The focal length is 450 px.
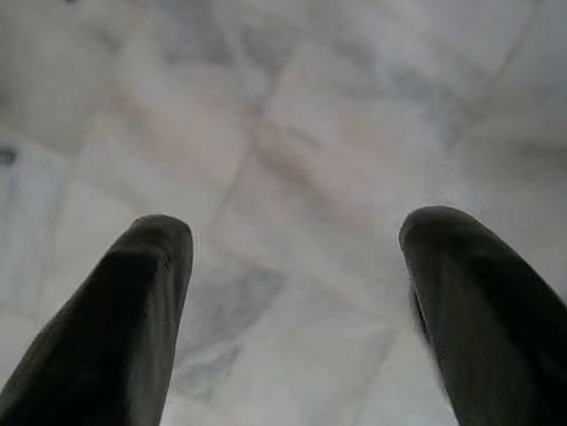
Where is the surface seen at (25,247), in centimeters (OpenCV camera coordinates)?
(-46.5, 6.3, 80.1)

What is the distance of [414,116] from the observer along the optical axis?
0.654 meters

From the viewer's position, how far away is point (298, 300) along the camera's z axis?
27.16 inches

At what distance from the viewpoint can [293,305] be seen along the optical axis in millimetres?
691

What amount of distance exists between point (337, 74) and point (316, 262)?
281 mm

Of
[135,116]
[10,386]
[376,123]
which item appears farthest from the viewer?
[135,116]

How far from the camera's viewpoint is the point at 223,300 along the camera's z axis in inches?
28.05

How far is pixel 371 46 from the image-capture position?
660 millimetres

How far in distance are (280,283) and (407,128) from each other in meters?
0.297

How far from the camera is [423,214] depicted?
99 mm

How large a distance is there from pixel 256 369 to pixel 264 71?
463 mm

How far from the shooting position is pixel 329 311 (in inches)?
26.84

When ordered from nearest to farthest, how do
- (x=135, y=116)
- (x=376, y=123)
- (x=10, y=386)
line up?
(x=10, y=386) < (x=376, y=123) < (x=135, y=116)

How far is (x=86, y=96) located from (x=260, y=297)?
46.9 cm

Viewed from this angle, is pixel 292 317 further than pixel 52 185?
No

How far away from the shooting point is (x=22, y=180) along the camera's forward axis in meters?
0.803

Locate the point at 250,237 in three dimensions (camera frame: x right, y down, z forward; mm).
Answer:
(-50, 39, 701)

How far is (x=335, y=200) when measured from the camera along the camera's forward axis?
675 millimetres

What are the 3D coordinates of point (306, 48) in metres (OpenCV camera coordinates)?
(0.034, -0.248, 0.677)

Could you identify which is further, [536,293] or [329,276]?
[329,276]

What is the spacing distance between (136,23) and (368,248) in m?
0.547

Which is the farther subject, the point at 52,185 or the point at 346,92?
the point at 52,185

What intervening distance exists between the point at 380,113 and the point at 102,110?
47.7 centimetres
